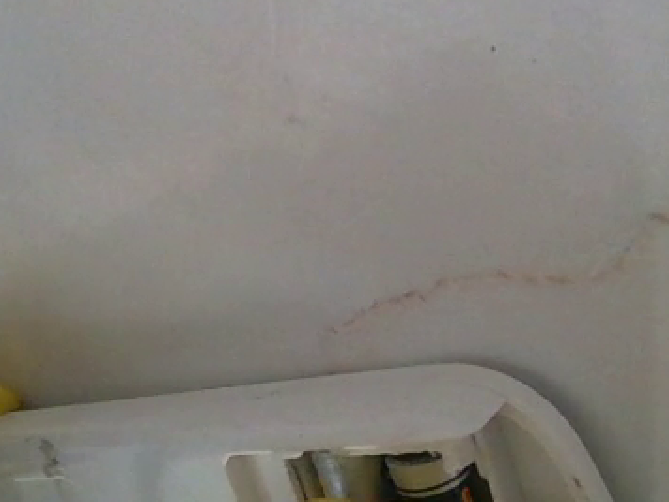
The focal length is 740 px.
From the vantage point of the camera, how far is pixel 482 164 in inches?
3.30

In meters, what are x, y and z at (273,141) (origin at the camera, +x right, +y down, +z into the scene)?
(-0.008, -0.014, 0.099)

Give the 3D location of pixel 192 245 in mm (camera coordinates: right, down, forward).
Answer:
(-21, -1, 112)

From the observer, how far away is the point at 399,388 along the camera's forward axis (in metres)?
0.090

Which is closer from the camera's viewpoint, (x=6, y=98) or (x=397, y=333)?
(x=397, y=333)

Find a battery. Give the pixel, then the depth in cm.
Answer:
[433,480], 8.6 cm

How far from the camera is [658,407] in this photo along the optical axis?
3.16 inches

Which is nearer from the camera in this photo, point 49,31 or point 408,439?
point 408,439

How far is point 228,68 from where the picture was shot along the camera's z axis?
0.099m

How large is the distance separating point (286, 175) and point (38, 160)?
0.168 ft

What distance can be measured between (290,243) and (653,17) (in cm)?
5.3

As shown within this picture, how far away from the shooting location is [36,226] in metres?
0.131

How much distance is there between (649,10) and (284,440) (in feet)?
0.204

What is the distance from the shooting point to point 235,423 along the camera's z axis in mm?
95

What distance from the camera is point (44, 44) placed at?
0.117 meters

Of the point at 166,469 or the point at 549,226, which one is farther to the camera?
the point at 166,469

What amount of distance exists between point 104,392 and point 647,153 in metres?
0.102

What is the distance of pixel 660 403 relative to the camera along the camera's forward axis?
0.263 ft
